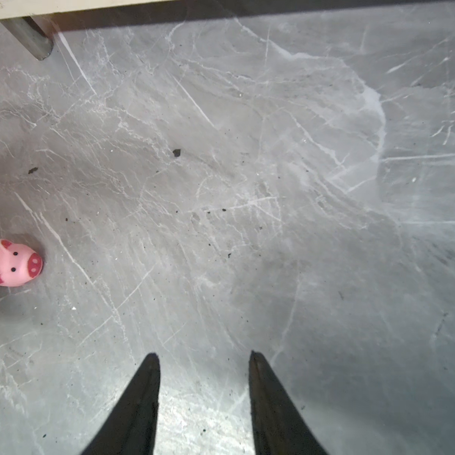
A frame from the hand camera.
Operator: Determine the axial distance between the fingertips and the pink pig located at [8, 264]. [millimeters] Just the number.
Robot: 97
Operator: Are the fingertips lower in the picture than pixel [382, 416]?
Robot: no
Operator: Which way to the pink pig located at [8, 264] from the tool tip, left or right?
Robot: left
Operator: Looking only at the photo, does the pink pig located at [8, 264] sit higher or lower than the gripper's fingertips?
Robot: higher
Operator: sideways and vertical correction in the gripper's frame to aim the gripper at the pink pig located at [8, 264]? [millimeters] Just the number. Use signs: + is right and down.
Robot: -144, 26
